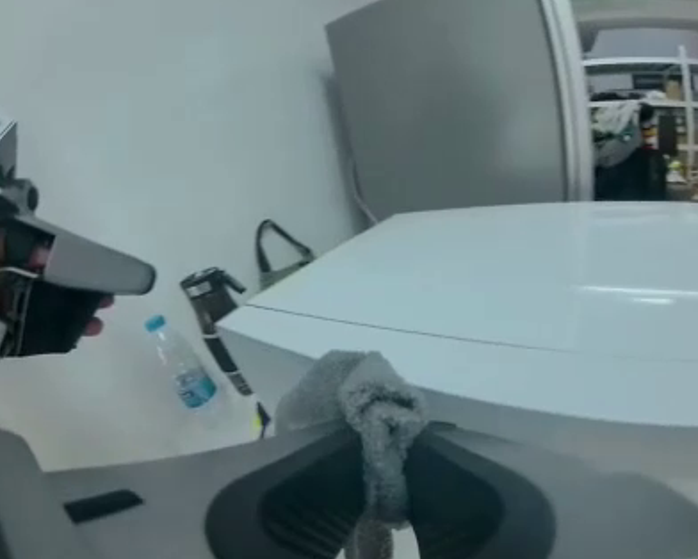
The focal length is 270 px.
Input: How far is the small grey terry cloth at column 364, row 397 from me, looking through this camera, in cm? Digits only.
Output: 10
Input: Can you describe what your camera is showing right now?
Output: My gripper is holding a fuzzy grey cloth beside a glossy white surface, with a clear bottle, a dark bottle-like container and a bag handle nearby and cluttered shelves in the background.
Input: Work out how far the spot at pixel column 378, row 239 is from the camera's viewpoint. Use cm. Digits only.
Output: 30
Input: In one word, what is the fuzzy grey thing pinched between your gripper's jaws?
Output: Cloth
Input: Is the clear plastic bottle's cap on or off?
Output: It's on.
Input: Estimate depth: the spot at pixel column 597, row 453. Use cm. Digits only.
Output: 6
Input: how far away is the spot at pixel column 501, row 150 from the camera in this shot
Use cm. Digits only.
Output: 49
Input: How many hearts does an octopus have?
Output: Three hearts
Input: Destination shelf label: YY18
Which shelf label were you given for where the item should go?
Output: The shelf label I was given is YY18.
